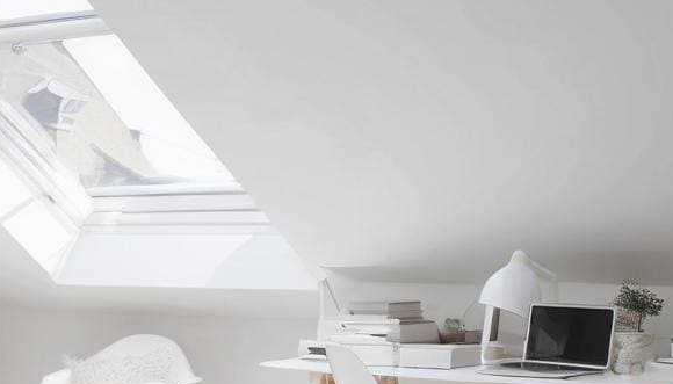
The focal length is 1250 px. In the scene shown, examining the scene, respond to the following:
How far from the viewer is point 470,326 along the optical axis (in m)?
4.67

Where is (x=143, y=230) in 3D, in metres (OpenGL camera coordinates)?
(-0.80, -0.16, -5.10)

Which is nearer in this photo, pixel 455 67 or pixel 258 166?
pixel 455 67

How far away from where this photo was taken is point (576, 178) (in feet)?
12.5

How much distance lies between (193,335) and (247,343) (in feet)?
0.92

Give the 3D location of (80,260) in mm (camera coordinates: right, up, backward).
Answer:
(-1080, -289, -5190)

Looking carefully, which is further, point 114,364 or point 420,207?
point 114,364

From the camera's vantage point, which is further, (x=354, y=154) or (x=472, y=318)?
(x=472, y=318)

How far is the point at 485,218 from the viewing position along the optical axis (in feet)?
13.6

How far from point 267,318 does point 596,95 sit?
2.12 m

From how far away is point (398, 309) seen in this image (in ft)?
14.0

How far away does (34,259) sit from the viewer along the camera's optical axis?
5.01 m

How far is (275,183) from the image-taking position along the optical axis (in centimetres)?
422

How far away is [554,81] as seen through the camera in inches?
134

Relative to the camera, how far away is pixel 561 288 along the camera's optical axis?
451 centimetres

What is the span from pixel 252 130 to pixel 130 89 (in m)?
0.85

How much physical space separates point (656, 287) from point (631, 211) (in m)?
0.59

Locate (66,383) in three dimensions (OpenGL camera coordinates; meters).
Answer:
(-1.08, -0.77, -4.92)

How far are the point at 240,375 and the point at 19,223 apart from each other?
1121 mm

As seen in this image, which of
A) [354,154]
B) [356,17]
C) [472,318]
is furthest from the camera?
[472,318]

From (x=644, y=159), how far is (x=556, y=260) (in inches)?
31.8

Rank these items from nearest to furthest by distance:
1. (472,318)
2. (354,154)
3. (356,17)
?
(356,17)
(354,154)
(472,318)

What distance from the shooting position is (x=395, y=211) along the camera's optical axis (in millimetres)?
4218
